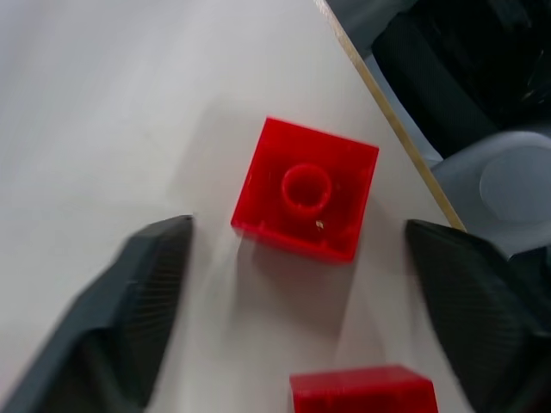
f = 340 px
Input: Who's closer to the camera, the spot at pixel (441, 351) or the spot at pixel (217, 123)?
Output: spot at pixel (441, 351)
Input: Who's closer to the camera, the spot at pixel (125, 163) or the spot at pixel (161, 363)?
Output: spot at pixel (161, 363)
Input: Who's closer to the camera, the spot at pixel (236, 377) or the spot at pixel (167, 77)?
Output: spot at pixel (236, 377)
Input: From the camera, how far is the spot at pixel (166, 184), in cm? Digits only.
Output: 11.1
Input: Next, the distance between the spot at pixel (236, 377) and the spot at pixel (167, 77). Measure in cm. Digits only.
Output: 10.3
